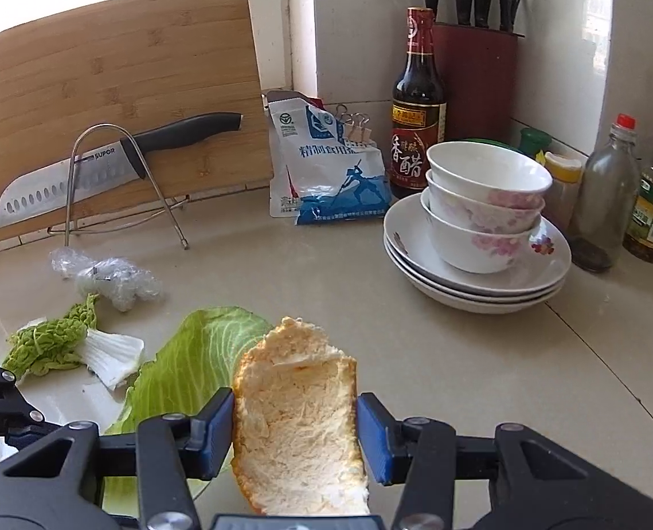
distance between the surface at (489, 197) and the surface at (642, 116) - 32.3 cm
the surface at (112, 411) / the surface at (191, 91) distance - 33.9 cm
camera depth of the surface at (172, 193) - 44.3 cm
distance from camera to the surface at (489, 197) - 30.8 cm
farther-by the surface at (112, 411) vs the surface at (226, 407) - 15.2 cm
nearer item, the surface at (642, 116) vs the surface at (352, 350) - the surface at (352, 350)
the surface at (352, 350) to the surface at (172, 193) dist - 26.4 cm
